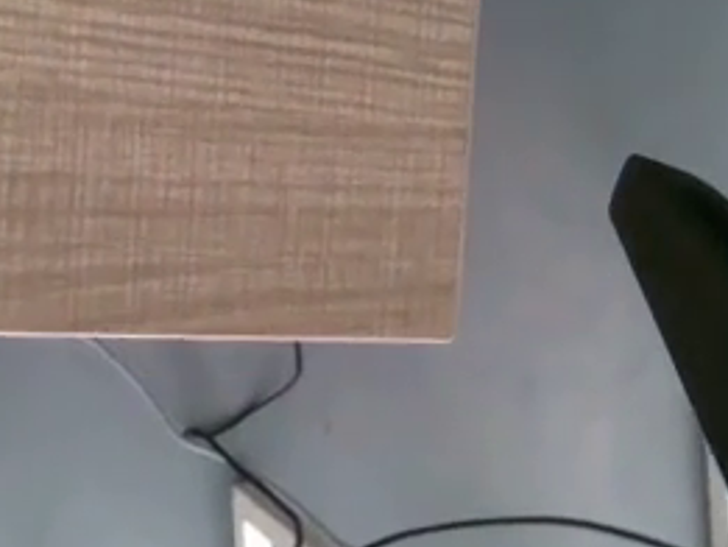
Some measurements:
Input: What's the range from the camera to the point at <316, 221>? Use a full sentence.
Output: The distance from the camera to the point at <316, 221> is 24.1 centimeters.
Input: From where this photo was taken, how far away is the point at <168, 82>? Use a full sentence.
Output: From the lens, the point at <168, 82> is about 21.9 centimeters away.
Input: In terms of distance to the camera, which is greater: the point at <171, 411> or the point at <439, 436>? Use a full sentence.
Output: Seen from the camera, of the point at <171, 411> and the point at <439, 436> the further one is the point at <439, 436>.
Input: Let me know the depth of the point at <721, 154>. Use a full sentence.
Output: The distance from the camera to the point at <721, 154> comes out to 147.8 centimeters.
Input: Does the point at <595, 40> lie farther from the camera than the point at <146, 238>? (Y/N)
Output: Y
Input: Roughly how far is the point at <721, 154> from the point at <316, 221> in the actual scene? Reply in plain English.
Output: Straight-line distance, the point at <721, 154> to the point at <316, 221>: 135.5 centimeters.
